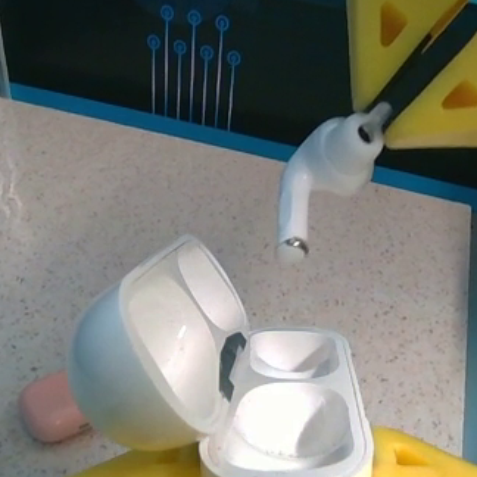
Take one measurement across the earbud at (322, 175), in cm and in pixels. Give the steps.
Actual span ≈ 3.0 cm
Edge pixels: (276, 230), (386, 103)
Span in pixels = √((386 − 276)² + (230 − 103)²) = 168 px
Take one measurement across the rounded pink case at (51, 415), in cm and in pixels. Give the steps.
Actual span ≈ 4.1 cm
Edge pixels: (36, 380), (63, 441)
Span in pixels = √((63 − 36)² + (441 − 380)²) = 67 px
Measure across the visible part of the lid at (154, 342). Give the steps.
Actual span ≈ 2.0 cm
Edge pixels: (113, 287), (214, 423)
Span in pixels = √((214 − 113)² + (423 − 287)²) = 169 px
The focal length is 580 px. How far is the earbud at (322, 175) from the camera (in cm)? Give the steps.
Depth = focal length × actual span / span in pixels = 580 × 3.0 / 168 = 10.4 cm
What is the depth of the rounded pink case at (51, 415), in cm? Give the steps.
Depth = focal length × actual span / span in pixels = 580 × 4.1 / 67 = 35.5 cm
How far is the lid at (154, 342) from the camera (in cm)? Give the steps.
Depth = focal length × actual span / span in pixels = 580 × 2.0 / 169 = 6.9 cm
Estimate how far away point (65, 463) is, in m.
0.335
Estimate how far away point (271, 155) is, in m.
0.722
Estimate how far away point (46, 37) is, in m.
0.772
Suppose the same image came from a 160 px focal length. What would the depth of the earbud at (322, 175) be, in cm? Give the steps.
Depth = focal length × actual span / span in pixels = 160 × 3.0 / 168 = 2.9 cm
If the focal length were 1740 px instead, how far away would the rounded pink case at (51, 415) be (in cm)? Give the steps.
Depth = focal length × actual span / span in pixels = 1740 × 4.1 / 67 = 106.5 cm
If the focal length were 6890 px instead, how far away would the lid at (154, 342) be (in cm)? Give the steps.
Depth = focal length × actual span / span in pixels = 6890 × 2.0 / 169 = 81.5 cm
